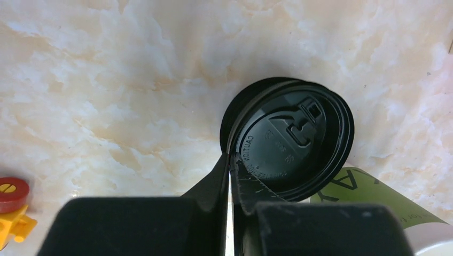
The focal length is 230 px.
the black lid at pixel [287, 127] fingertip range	4.6 cm
